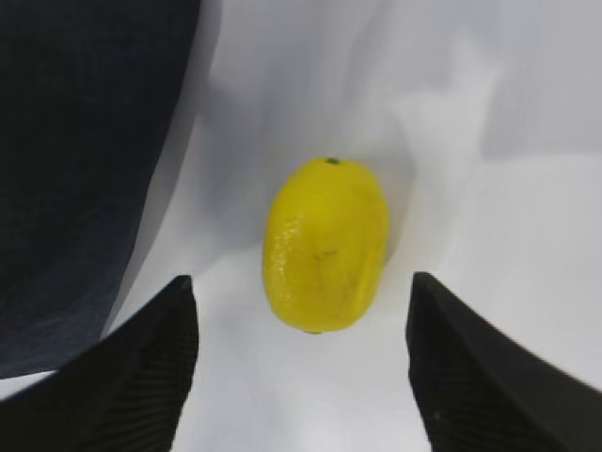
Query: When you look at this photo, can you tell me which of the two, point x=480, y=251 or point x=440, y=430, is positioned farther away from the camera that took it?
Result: point x=480, y=251
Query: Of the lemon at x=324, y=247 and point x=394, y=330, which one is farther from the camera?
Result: point x=394, y=330
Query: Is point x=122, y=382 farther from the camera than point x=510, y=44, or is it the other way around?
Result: point x=510, y=44
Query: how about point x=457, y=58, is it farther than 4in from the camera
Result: yes
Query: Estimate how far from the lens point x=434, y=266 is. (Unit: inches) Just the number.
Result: 7.7
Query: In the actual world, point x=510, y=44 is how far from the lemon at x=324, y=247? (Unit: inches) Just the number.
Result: 4.1
